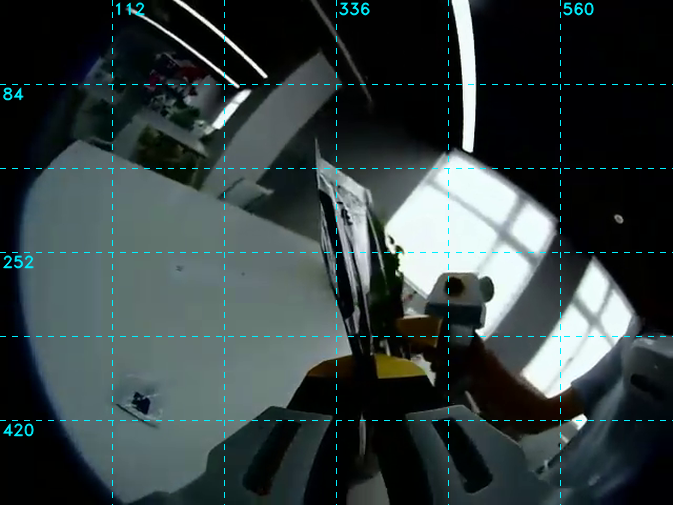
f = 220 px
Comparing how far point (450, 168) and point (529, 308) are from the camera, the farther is point (450, 168).
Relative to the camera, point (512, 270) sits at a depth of 2.00 m.
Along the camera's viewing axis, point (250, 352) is 0.33 m out.
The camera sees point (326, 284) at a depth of 0.96 m.
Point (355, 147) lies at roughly 2.67 m from the camera.
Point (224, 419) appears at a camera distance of 0.19 m.
